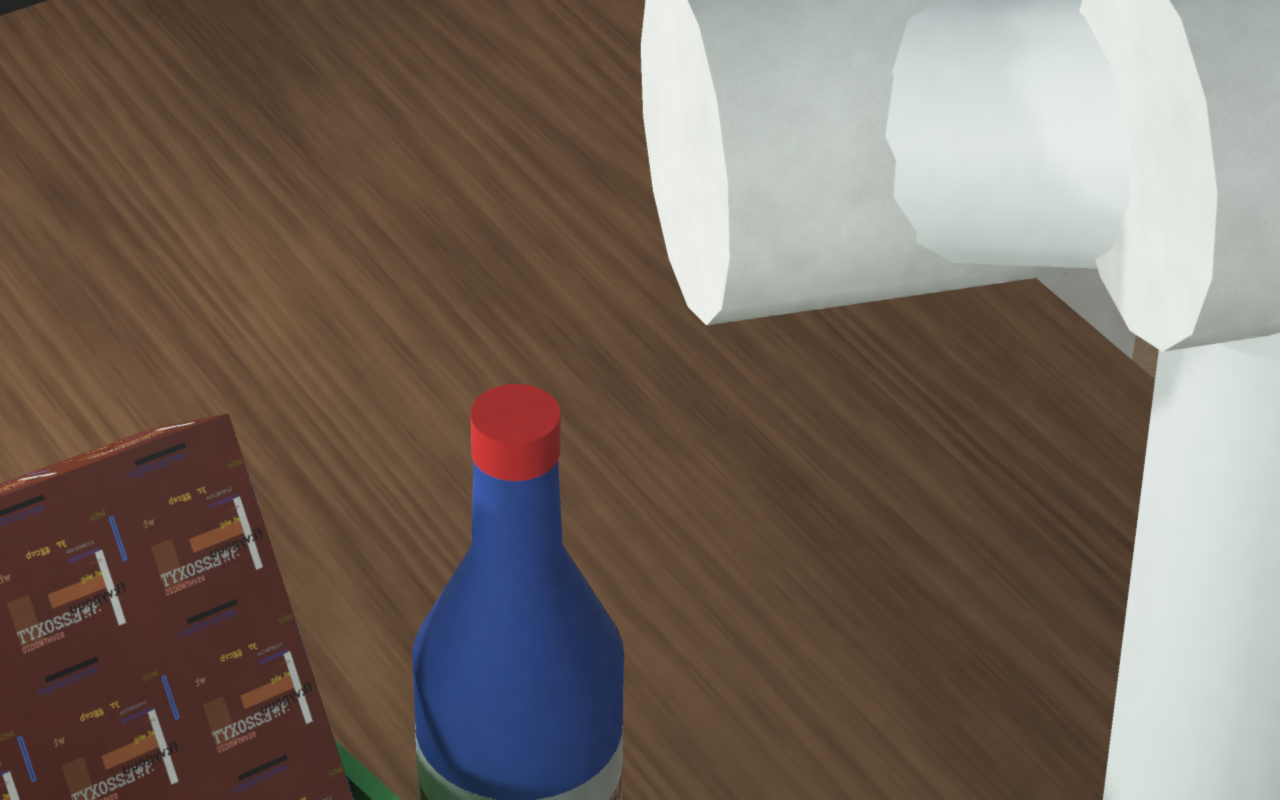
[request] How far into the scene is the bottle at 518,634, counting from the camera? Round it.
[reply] About 1.08 meters
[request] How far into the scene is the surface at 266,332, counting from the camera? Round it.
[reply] About 1.54 meters
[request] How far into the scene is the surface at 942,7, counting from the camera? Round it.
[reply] About 0.93 meters
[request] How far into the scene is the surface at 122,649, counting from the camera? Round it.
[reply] About 1.03 meters
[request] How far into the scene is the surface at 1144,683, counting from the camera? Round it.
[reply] About 0.98 meters
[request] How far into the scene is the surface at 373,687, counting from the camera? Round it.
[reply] About 1.36 meters
